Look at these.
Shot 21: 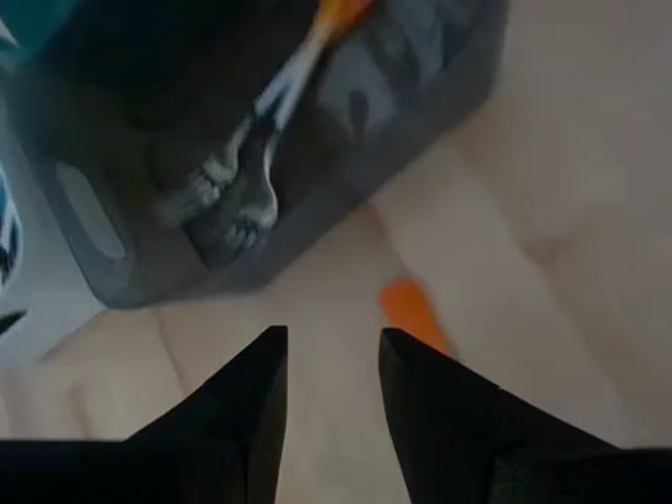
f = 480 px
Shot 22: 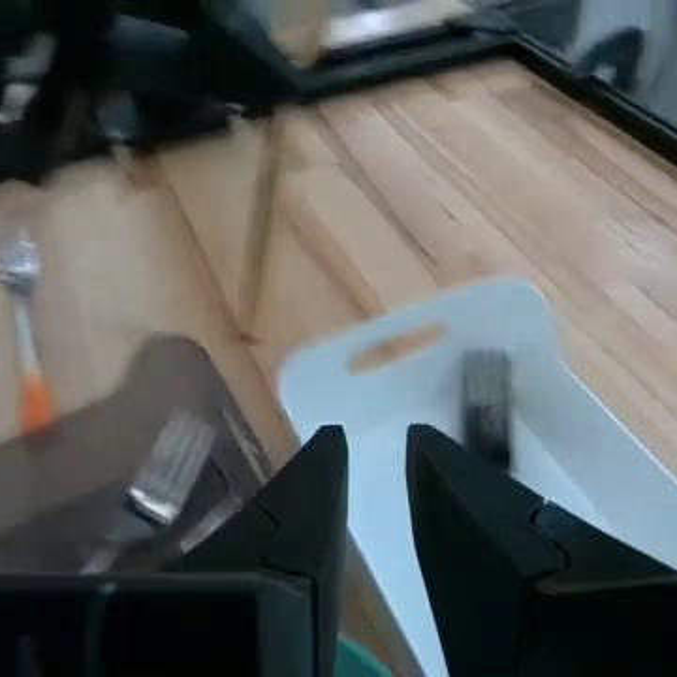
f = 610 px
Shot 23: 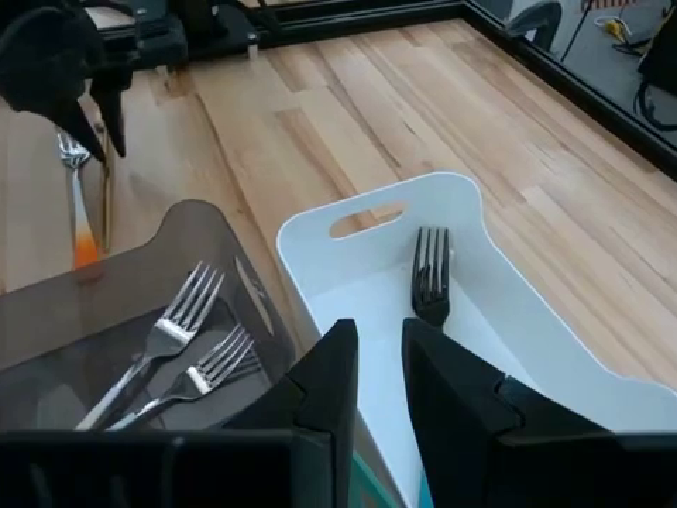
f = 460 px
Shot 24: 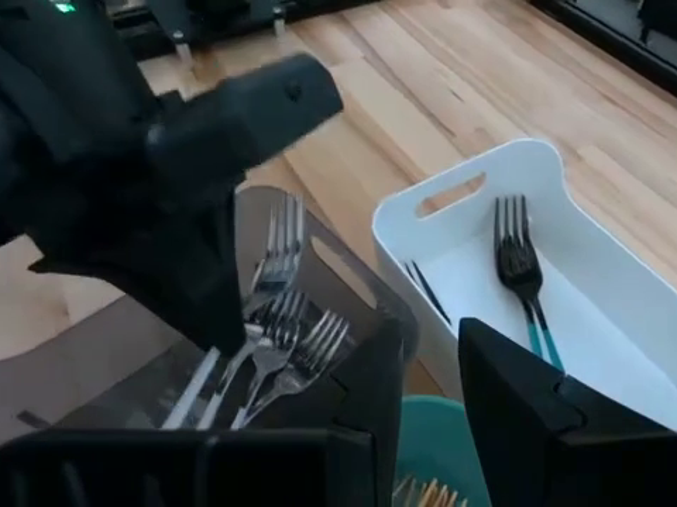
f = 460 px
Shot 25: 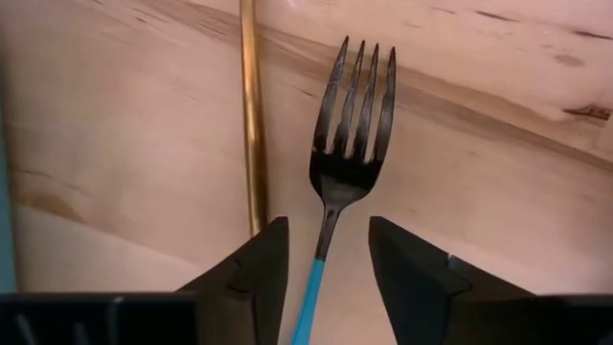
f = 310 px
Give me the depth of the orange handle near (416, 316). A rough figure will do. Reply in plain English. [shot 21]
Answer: About 215 mm.
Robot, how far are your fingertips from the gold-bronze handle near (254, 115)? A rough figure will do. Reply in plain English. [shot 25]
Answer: Roughly 49 mm.
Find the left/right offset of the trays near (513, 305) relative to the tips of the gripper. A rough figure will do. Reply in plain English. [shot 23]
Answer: About 99 mm to the right, I think.
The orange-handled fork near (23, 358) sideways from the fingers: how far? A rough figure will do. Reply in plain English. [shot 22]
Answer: Should be 204 mm to the left.
